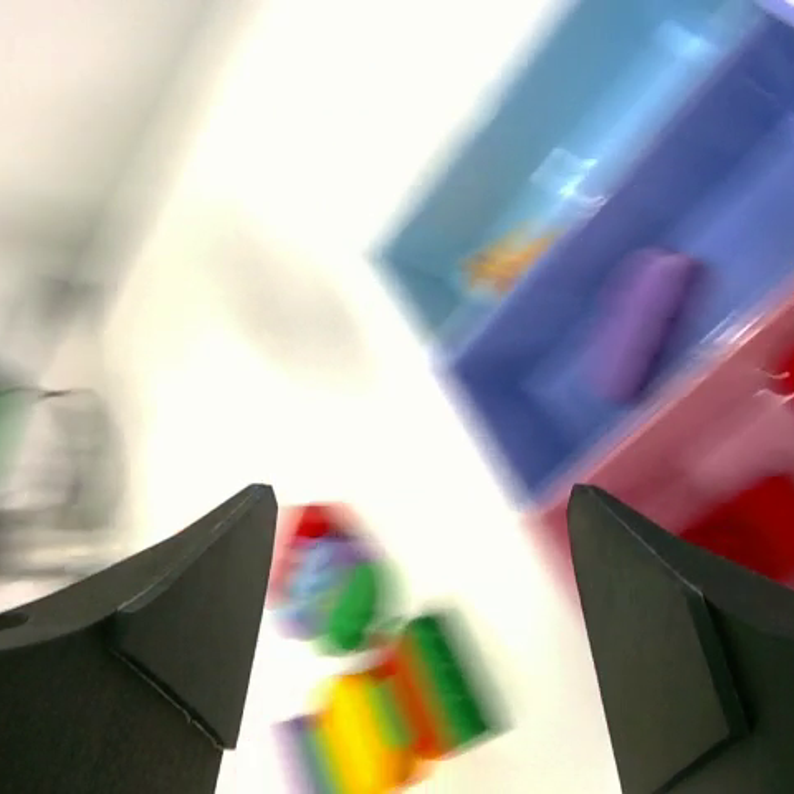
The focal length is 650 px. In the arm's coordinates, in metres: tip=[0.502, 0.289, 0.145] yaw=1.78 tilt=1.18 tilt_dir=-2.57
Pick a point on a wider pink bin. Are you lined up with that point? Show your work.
Wider pink bin: at (722, 430)
Where the gripper would land if lowered vertically: (670, 512)
Gap right in the picture ≈ 0.029 m
Gap up in the picture ≈ 0.029 m
Picture right, in the arm's axes = (cos(yaw), sin(yaw)) = (cos(1.78), sin(1.78)) = (-0.208, 0.978)
Picture up, in the arm's axes = (-sin(yaw), cos(yaw)) = (-0.978, -0.208)
Move = gap right × picture right + gap up × picture up = 0.029 × (-0.208, 0.978) + 0.029 × (-0.978, -0.208) = (-0.034, 0.022) m
New position = tip + move = (0.502, 0.289) + (-0.034, 0.022) = (0.468, 0.311) m
Distance to move = √((-0.034)² + 0.022²) = 0.040 m
Lined up (within 0.02 m)? 0.040 ≥ 0.02, so no
